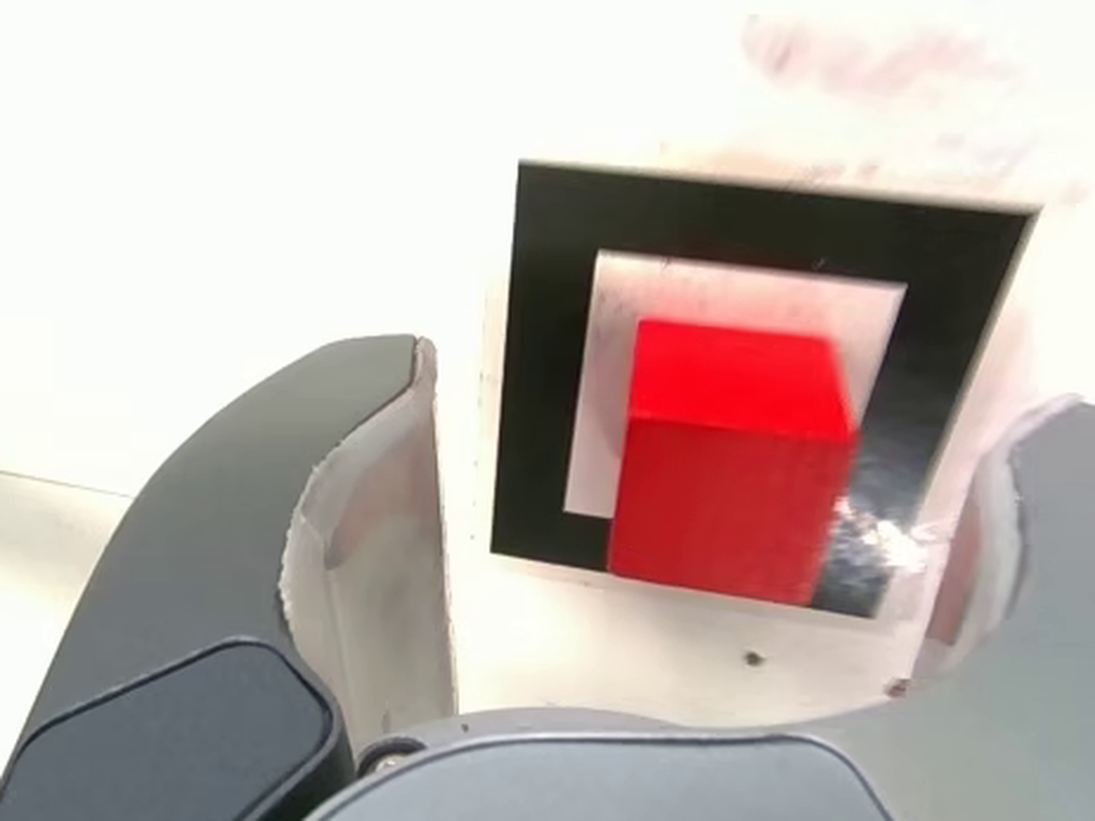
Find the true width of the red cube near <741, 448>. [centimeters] It's about 4.1 centimeters across.
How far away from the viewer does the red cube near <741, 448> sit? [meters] Roughly 0.170 meters from the viewpoint.
